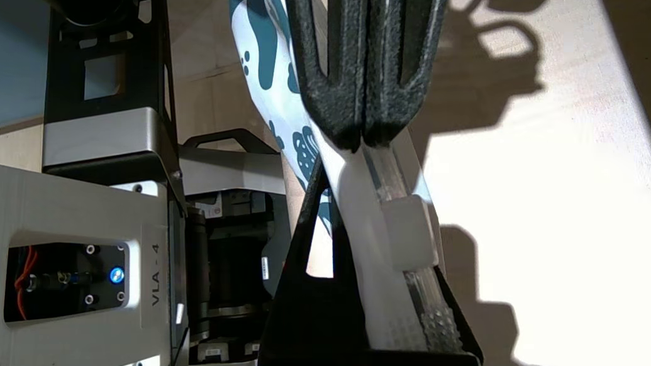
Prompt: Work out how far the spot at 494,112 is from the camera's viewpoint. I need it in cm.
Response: 23.9 cm

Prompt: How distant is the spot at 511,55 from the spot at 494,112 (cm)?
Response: 3.8 cm

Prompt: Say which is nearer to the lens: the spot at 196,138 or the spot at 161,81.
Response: the spot at 161,81

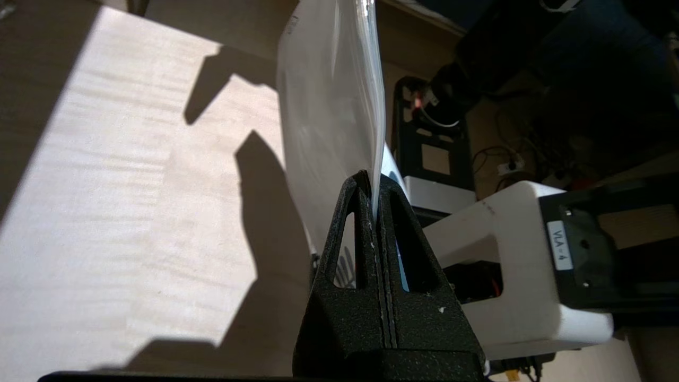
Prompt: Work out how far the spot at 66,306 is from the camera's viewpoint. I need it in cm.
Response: 20.5 cm

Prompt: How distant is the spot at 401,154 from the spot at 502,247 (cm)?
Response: 27.6 cm

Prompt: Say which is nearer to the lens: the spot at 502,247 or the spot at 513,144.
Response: the spot at 502,247

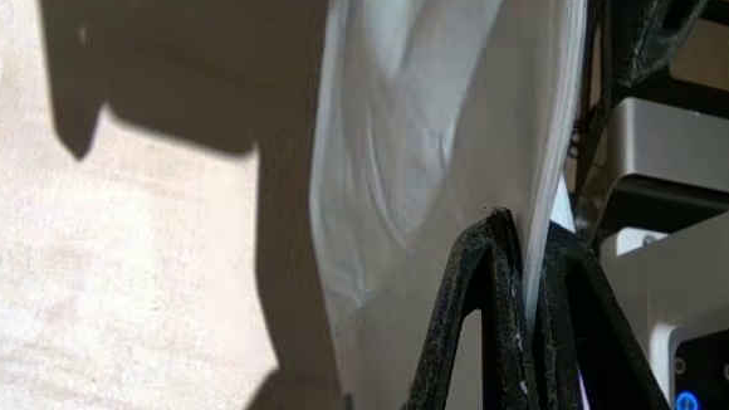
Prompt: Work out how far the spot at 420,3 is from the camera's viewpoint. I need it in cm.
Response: 15.1 cm

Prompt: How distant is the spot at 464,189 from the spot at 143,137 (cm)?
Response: 15.0 cm

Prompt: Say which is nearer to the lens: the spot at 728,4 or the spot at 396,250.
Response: the spot at 396,250

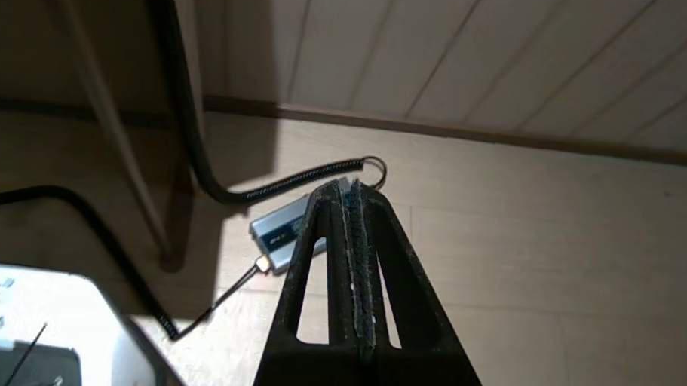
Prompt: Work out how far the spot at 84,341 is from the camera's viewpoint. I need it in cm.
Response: 58.7 cm

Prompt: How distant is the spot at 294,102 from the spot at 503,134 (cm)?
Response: 44.7 cm

